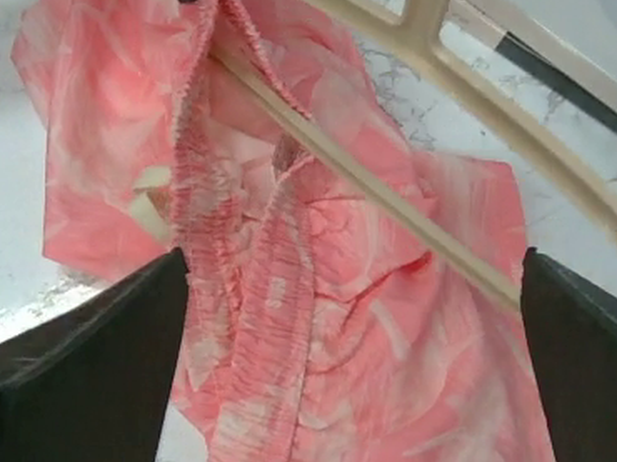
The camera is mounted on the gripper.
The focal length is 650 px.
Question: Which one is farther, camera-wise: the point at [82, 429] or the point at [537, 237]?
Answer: the point at [537, 237]

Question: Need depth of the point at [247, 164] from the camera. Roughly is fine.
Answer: The point at [247, 164] sits about 37 cm away.

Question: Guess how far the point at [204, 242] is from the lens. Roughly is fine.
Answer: I'd say 36 cm.

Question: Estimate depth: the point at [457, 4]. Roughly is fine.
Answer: Close to 46 cm.

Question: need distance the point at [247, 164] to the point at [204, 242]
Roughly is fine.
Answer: Roughly 5 cm.

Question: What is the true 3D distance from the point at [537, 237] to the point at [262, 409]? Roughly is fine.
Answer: That's roughly 22 cm.

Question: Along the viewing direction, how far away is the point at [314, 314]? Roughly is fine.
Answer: Close to 35 cm.

